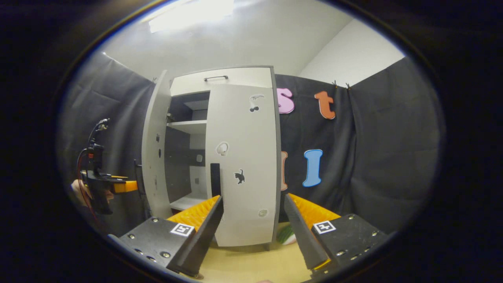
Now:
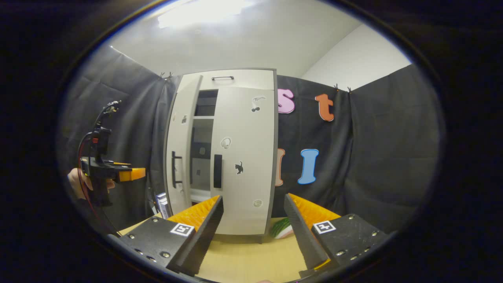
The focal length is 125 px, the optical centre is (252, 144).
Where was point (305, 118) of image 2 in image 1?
[306, 117]
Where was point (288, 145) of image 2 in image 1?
[290, 147]
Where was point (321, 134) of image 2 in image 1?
[324, 133]
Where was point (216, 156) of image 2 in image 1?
[212, 165]
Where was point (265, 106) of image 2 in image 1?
[264, 105]
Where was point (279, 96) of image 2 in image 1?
[278, 95]
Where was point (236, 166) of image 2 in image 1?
[236, 174]
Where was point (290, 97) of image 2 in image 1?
[289, 96]
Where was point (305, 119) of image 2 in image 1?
[306, 118]
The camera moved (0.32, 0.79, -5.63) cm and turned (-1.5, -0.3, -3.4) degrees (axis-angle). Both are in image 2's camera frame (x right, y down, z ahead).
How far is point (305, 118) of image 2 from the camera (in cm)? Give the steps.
In image 1: (306, 117)
Lens distortion: too large to triangulate
Estimated depth ≈ 90.9 cm
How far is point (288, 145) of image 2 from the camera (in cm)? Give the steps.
In image 1: (290, 147)
Lens distortion: small
Without the rotation = (290, 147) rotated by (1.5, 0.3, 3.4) degrees = (291, 146)
Disparity in x = 291 - 288 = 3 px, too small to triangulate
Estimated depth ≈ 89.7 cm
